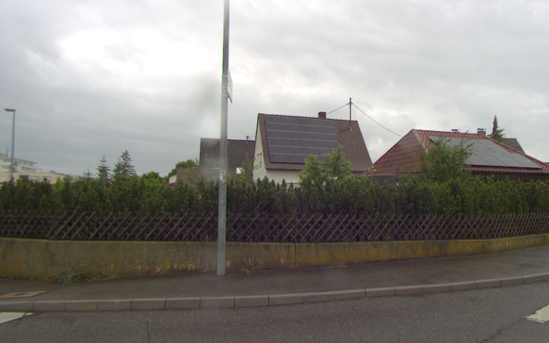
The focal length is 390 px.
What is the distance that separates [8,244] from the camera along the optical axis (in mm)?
8436

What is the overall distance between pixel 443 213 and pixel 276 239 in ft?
13.9

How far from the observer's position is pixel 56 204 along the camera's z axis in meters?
8.62

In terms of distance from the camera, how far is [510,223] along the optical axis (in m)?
9.39

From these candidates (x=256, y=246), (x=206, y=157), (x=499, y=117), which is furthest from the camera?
(x=206, y=157)

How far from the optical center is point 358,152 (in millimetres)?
32915

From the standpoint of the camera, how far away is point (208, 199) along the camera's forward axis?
8.37m

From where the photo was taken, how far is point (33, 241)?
818 centimetres

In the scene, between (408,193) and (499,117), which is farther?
(499,117)

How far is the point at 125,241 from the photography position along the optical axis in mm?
7974

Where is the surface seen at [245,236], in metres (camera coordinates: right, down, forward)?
(-0.61, 1.31, 8.15)

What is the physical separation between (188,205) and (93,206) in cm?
190

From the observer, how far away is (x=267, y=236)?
308 inches

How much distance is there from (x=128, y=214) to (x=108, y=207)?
0.47 m

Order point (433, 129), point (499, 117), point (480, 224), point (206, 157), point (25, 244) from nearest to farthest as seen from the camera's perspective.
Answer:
1. point (25, 244)
2. point (480, 224)
3. point (433, 129)
4. point (499, 117)
5. point (206, 157)

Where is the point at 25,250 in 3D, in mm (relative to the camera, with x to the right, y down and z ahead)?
(-5099, 1564, 8266)

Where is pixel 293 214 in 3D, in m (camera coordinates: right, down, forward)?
(0.39, 0.84, 7.86)

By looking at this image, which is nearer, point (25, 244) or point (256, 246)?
point (256, 246)

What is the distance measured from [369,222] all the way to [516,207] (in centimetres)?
493

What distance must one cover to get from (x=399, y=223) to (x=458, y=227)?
5.08 ft

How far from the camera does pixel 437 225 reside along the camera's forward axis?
9.00 metres

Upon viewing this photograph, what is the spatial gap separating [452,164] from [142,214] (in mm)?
10518

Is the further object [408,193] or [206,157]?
[206,157]
